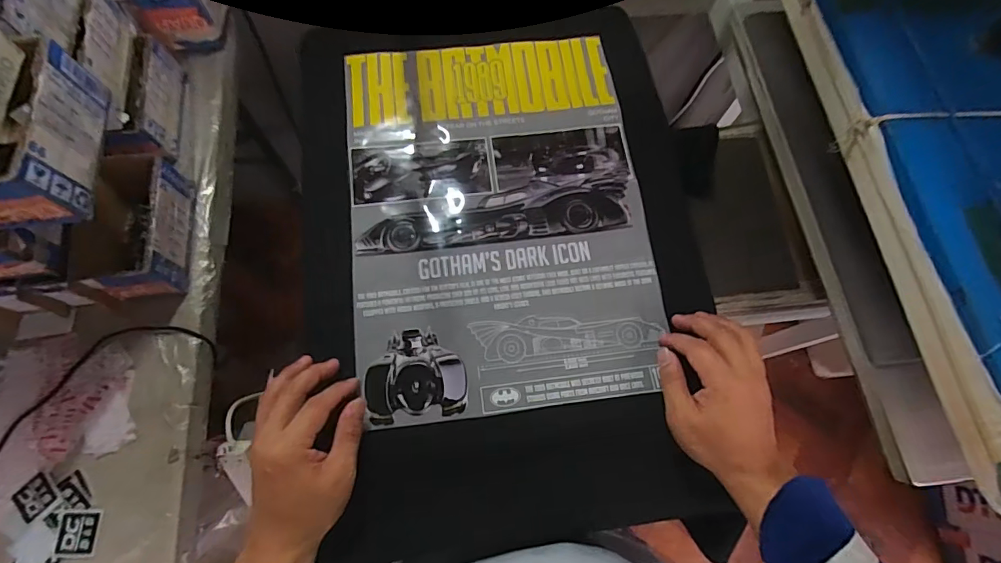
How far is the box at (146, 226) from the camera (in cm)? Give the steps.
Edge pixels: (132, 155), (131, 299)
Real size ≈ 17.3 cm
Size in pixels = √((132 − 131)² + (299 − 155)²) = 144 px
Focal length ≈ 460 px
Depth = focal length × real size ÷ size in pixels = 460 × 17.3 ÷ 144 = 55.3 cm
